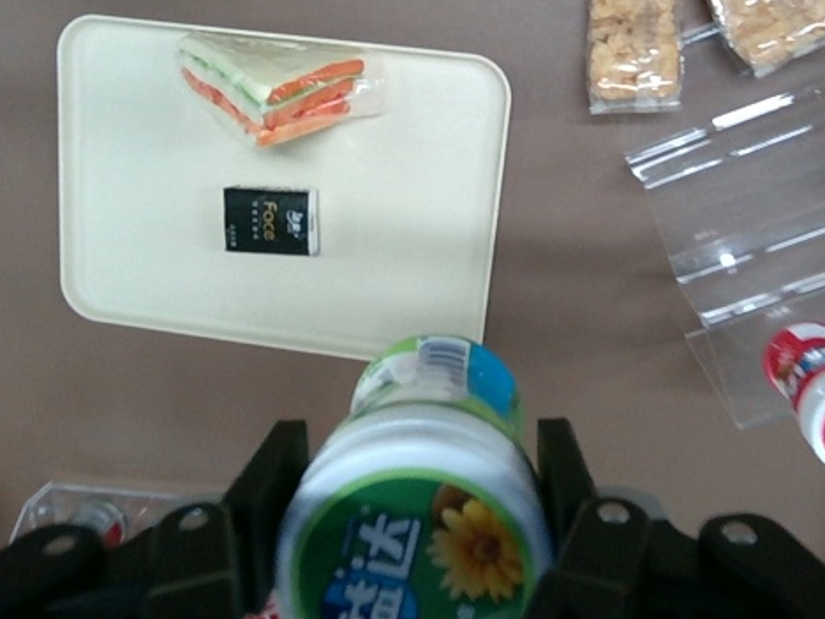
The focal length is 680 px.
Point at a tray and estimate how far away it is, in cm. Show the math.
Pixel: (404, 178)
Edge pixels: (61, 169), (496, 215)
Size in the image = √((496 − 61)² + (215 − 169)²) = 437 px
Physical size ≈ 38.5 cm
Distance from the camera = focal length × physical size / size in the image = 680 × 38.5 / 437 = 59.9 cm
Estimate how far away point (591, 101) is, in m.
0.491
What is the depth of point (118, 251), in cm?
60.4
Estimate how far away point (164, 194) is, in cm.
59.0
